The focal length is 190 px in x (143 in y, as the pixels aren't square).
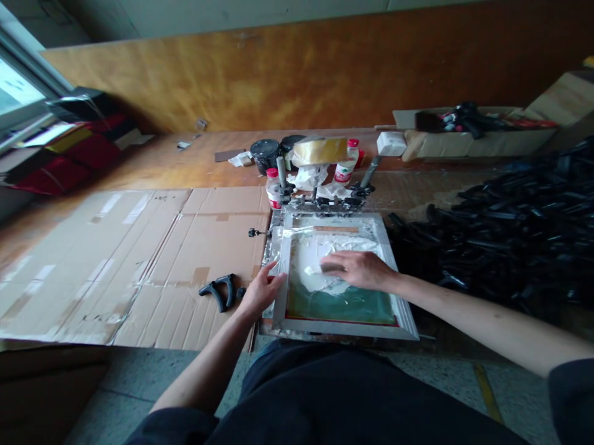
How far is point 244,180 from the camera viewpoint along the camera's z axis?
0.861 m

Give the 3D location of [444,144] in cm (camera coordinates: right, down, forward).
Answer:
(53.2, -37.8, 74.8)

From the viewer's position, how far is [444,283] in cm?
46.0

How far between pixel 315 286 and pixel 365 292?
0.103 meters

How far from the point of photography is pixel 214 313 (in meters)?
0.478

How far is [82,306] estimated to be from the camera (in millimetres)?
504

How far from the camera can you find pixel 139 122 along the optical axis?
1.135 metres

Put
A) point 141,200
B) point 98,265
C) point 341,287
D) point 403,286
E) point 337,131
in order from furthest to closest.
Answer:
point 337,131 → point 141,200 → point 98,265 → point 341,287 → point 403,286

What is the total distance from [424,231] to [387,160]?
565mm

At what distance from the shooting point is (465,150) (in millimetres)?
753

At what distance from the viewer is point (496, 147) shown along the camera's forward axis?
74.9 centimetres

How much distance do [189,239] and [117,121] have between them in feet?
3.857

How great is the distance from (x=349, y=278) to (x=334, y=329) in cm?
14.2

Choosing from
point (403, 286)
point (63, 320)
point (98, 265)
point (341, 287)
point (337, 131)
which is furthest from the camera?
point (337, 131)

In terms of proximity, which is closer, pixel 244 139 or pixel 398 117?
pixel 398 117

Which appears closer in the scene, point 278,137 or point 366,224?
point 366,224

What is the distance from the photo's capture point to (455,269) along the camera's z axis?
0.482 m

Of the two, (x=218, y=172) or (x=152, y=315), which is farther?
(x=218, y=172)

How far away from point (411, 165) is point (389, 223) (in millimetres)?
477

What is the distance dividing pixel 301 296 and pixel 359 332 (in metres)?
0.127

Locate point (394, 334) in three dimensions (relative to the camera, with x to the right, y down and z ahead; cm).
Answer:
(17.0, 26.4, 35.8)

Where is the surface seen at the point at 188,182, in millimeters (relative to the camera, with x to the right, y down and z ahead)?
(-520, -256, 877)

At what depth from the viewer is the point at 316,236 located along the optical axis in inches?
19.47
